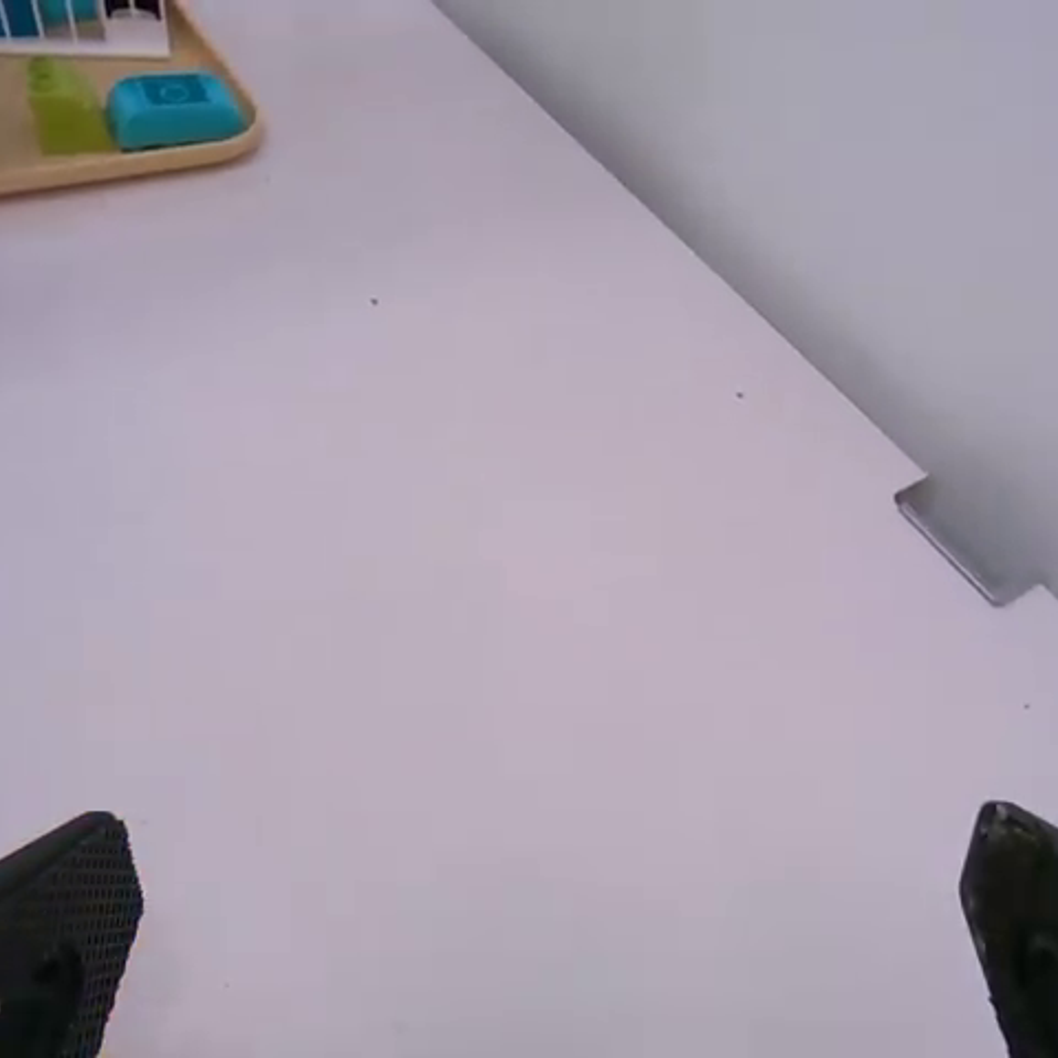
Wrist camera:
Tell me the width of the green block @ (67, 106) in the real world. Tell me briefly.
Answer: The breadth of the green block @ (67, 106) is about 3.2 cm.
